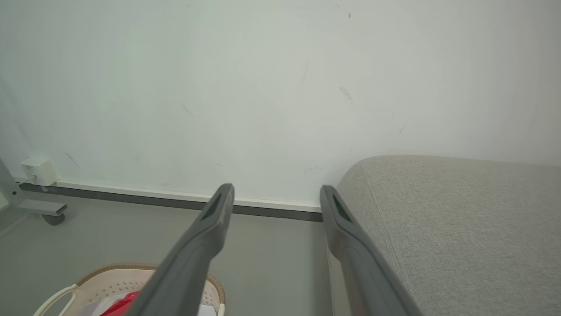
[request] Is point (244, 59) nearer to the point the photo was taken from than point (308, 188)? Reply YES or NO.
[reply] YES.
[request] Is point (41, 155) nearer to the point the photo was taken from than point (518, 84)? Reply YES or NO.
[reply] NO.
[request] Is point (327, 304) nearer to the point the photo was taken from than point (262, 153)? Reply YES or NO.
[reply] YES.
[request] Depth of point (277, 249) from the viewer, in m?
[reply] 0.640 m.
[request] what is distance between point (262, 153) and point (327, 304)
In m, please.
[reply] 0.434 m.
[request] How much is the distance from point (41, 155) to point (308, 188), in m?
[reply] 0.956 m.
